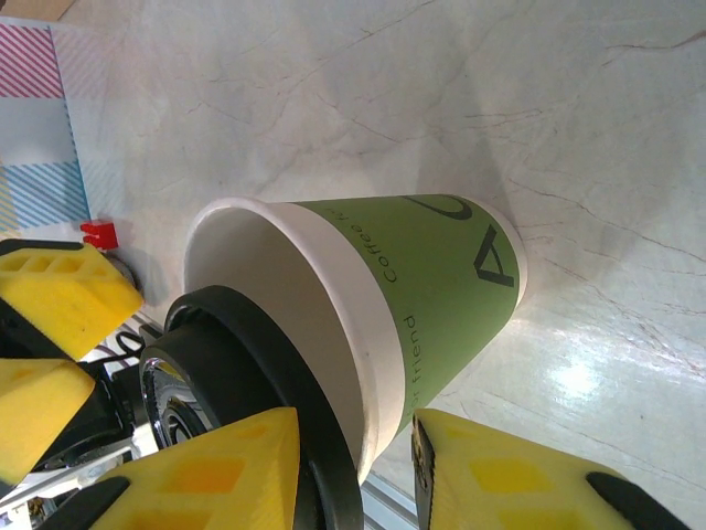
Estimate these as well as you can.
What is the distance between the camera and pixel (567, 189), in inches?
Maybe 6 inches.
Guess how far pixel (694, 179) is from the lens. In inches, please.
The camera is 5 inches from pixel (694, 179).
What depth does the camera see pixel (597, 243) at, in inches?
It's about 6 inches away.
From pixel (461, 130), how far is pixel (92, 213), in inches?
Estimated: 23 inches.
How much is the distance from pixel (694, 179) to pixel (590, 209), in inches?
roughly 1 inch
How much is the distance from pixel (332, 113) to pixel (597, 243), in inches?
~6 inches
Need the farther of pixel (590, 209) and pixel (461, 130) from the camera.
Pixel (461, 130) is the farther one.
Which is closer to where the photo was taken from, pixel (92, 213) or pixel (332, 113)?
Pixel (332, 113) is closest.
